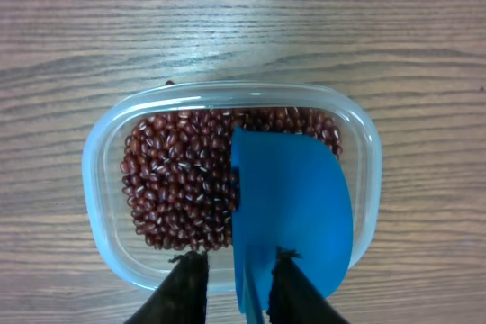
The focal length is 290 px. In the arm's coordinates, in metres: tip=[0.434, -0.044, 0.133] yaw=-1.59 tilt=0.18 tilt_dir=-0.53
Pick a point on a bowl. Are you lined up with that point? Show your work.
Bowl: at (119, 243)
Where the gripper would land: (232, 181)
Error right in the picture ≈ -0.066 m
Error up in the picture ≈ -0.032 m
Picture right, in the arm's axes = (cos(yaw), sin(yaw)) = (cos(-1.59), sin(-1.59)) = (-0.019, -1.000)
Picture up, in the arm's axes = (-sin(yaw), cos(yaw)) = (1.000, -0.019)
Move = error right × picture right + error up × picture up = -0.066 × (-0.019, -1.000) + (-0.032) × (1.000, -0.019) = (-0.031, 0.067) m
New position = tip + move = (0.434, -0.044) + (-0.031, 0.067) = (0.403, 0.023) m
Distance to move = √((-0.031)² + 0.067²) = 0.074 m
Lined up (within 0.02 m)? 0.074 ≥ 0.02, so no
